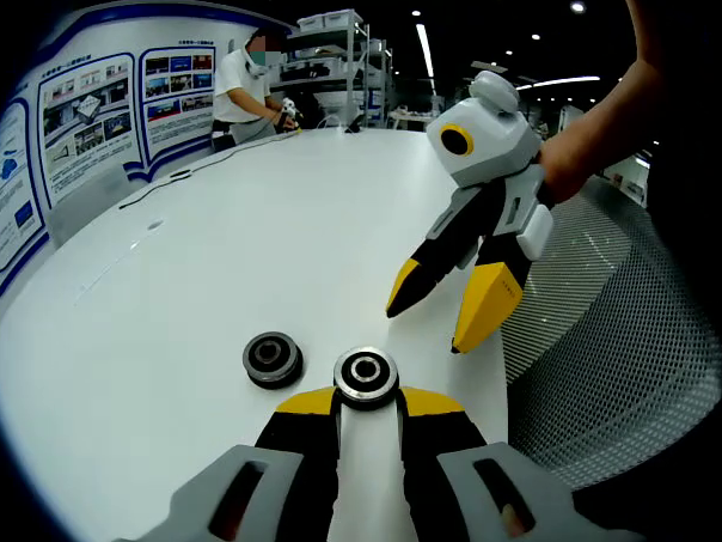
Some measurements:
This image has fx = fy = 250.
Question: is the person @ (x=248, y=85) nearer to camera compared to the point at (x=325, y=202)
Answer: no

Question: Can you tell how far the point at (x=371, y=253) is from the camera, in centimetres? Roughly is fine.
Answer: around 30 centimetres

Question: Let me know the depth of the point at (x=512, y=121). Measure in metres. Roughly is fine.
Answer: around 0.14 metres

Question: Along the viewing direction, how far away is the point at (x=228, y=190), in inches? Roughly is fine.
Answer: around 21 inches

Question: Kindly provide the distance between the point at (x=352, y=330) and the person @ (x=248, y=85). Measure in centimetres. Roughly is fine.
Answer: around 163 centimetres

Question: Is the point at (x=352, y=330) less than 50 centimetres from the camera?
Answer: yes

